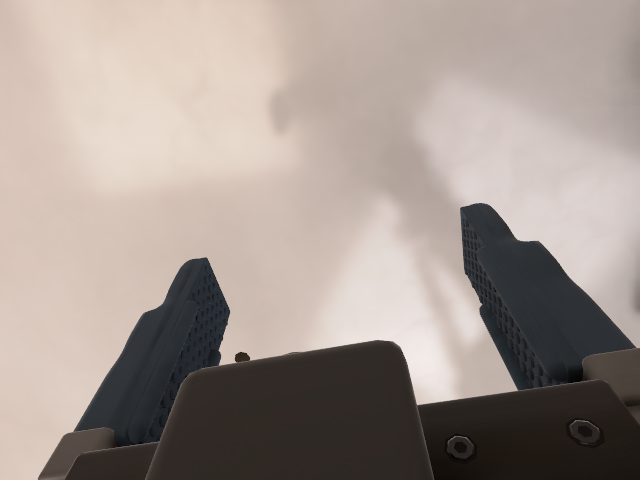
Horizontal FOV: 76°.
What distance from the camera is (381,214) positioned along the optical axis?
29.8 cm

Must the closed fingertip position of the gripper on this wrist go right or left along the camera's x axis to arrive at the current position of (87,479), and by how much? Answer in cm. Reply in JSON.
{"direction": "left", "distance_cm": 4.7}

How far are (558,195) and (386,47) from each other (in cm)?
16.0

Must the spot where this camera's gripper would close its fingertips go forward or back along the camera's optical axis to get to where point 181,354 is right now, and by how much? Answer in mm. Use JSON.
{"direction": "back", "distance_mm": 35}

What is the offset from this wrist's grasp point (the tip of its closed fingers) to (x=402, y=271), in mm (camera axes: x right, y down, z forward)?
(59, 16, 165)

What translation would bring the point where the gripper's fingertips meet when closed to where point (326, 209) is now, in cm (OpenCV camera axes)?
(-0.2, -3.1, 13.8)

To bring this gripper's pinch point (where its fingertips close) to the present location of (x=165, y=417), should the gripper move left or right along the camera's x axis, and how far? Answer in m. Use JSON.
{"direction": "left", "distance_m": 0.047}

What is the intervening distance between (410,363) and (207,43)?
0.991ft

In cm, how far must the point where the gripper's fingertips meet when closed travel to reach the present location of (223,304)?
4.7

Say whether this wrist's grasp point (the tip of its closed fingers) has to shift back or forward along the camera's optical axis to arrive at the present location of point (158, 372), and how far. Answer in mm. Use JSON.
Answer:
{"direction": "back", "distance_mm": 50}

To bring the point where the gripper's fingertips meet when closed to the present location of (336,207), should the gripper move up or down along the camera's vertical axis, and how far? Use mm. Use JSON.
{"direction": "up", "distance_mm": 32}

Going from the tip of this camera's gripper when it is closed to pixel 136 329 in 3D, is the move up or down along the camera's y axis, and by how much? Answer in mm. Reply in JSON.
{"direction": "down", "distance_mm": 18}

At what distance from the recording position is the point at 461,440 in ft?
0.205

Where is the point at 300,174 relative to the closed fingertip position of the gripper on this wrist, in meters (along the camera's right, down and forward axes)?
(-0.020, -0.054, 0.125)

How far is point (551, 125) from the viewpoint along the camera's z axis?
0.265 metres

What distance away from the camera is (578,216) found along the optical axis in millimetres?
298

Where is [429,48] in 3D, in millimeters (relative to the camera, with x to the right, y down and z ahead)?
(65, -113, 243)

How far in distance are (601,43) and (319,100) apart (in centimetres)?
16.9

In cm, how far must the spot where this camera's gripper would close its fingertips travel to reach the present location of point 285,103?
14.2

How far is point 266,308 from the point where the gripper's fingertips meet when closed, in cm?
19.7
